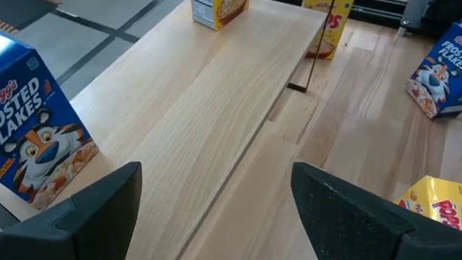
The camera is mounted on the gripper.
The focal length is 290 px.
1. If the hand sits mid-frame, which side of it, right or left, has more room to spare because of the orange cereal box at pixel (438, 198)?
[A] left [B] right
[A]
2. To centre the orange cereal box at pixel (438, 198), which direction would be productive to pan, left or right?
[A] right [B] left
[A]
